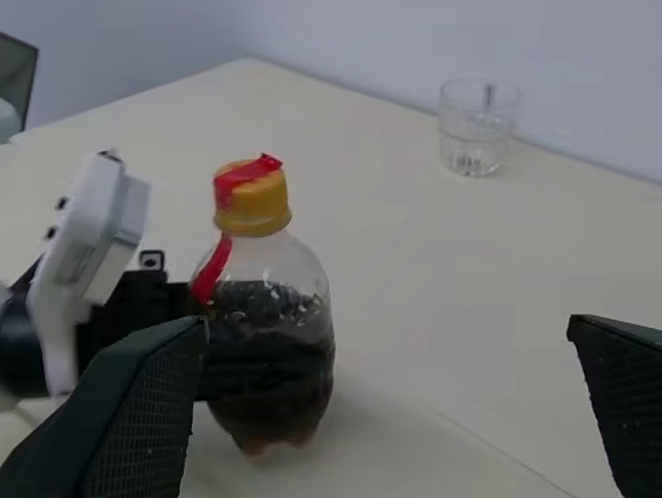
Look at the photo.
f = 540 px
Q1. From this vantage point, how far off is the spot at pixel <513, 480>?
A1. About 29.2 cm.

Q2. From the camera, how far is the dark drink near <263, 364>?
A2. About 24.4 cm.

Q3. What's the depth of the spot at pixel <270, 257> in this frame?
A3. About 22.7 cm.

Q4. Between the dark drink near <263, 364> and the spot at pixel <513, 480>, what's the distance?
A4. About 16.1 cm.

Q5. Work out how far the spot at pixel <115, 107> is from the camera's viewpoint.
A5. About 75.3 cm.

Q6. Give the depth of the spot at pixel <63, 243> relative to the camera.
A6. About 17.8 cm.

